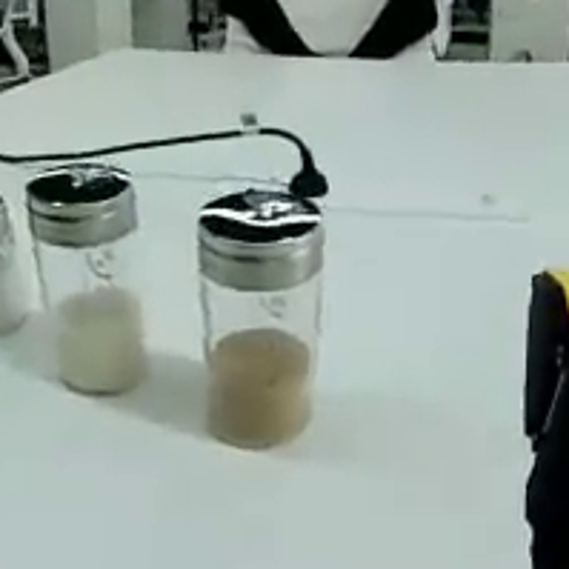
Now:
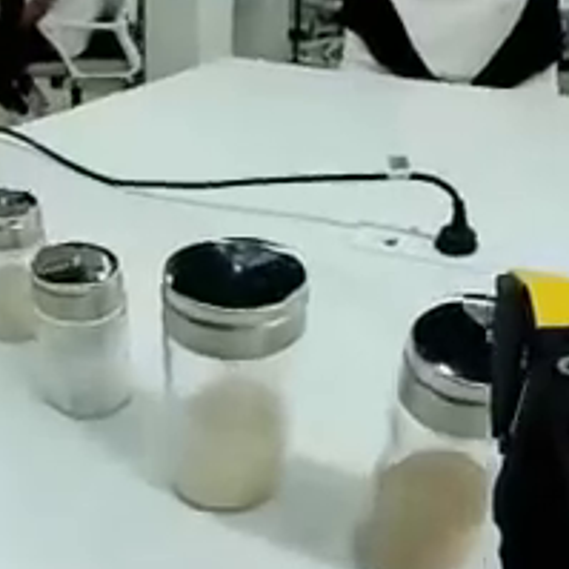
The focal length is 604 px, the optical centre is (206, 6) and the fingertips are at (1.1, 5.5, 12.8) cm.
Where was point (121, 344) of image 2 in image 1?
[20, 275]
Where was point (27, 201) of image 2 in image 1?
out of view
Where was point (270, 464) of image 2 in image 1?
[144, 358]
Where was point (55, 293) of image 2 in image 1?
out of view
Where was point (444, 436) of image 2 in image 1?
[272, 319]
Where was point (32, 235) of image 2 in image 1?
out of view
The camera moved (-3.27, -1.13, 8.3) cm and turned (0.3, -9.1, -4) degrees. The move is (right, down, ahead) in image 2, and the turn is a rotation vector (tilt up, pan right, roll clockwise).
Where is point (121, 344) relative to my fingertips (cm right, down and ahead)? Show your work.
Match in image 1: (20, 275)
Lens distortion: too large to triangulate
Depth ≈ 26.1 cm
Right of the camera ≈ -4.2 cm
Down from the camera ≈ 16.6 cm
Offset = (right, down, depth) - fingertips = (-4.2, 16.6, 26.1) - (1.1, 5.5, 12.8) = (-5.3, 11.1, 13.3) cm
Between the fingers? no
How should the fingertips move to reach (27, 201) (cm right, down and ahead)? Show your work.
Match in image 1: out of view, so can't triangulate
Depth ≈ 32.7 cm
Right of the camera ≈ -10.4 cm
Down from the camera ≈ 11.3 cm
Offset = (right, down, depth) - fingertips = (-10.4, 11.3, 32.7) - (1.1, 5.5, 12.8) = (-11.5, 5.8, 19.9) cm
Between the fingers? no
